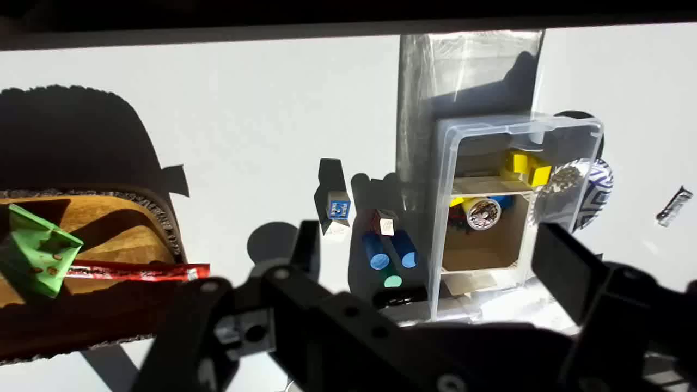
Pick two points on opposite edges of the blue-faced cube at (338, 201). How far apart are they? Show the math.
Physical size ≈ 4.0 cm
Edges: (338, 219), (339, 191)
Size in pixels = √((339 − 338)² + (219 − 191)²) = 28 px
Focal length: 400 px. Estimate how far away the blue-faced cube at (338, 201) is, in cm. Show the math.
Depth = focal length × physical size ÷ size in pixels = 400 × 4.0 ÷ 28 = 57.1 cm
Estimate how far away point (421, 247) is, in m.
0.672
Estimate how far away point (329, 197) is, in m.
0.573
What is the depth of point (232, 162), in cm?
53.4
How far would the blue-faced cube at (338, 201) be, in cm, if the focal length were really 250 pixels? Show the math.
Depth = focal length × physical size ÷ size in pixels = 250 × 4.0 ÷ 28 = 35.7 cm
